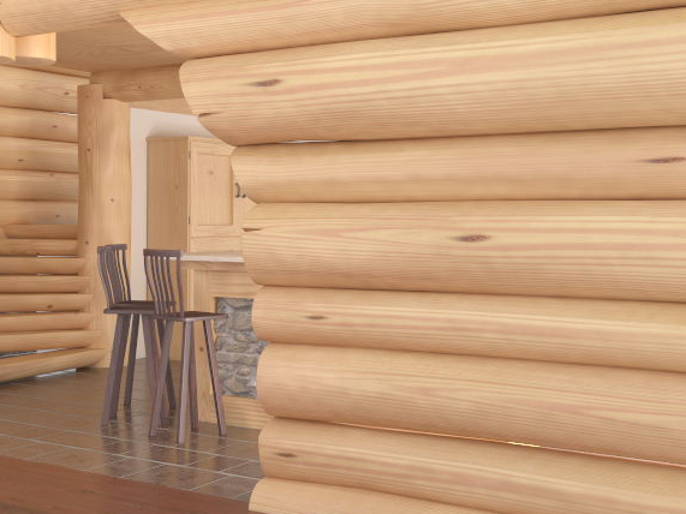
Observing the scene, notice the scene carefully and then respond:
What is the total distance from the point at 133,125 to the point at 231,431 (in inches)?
187

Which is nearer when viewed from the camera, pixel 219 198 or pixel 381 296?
pixel 381 296

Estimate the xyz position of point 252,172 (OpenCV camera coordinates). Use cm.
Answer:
(-49, -46, 581)

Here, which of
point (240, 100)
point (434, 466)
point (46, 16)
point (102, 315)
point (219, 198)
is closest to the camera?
point (434, 466)

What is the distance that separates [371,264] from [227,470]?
1945 mm

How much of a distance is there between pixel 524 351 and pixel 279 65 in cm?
195

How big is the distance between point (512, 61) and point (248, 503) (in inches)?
107

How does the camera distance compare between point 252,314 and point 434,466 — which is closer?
point 434,466

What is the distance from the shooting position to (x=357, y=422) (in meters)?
5.53

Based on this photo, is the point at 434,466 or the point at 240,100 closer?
the point at 434,466

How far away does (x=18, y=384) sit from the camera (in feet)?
31.7

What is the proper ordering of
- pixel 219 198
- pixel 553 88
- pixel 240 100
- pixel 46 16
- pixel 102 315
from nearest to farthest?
pixel 553 88
pixel 240 100
pixel 46 16
pixel 102 315
pixel 219 198

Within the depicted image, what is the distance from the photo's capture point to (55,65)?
10.3 m

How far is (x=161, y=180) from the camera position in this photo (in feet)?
37.5

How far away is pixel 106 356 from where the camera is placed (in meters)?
10.8

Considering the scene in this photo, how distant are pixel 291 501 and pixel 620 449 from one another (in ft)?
5.68

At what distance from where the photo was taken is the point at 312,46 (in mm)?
5641

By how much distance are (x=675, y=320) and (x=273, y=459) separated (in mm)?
2223

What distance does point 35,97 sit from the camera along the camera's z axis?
38.1ft

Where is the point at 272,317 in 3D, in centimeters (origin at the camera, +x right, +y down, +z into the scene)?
(-38, 32, 568)

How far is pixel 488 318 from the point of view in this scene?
506 cm

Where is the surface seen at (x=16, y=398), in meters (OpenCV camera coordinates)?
(-2.77, 1.20, 8.96)

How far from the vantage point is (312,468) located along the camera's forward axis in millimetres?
5582
